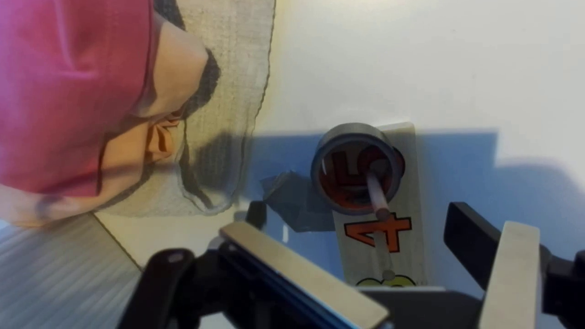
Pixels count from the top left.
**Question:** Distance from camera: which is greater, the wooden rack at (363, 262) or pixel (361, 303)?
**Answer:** wooden rack at (363, 262)

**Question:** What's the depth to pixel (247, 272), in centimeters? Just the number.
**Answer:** 9.8

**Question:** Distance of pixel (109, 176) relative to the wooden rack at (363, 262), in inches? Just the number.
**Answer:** 6.6

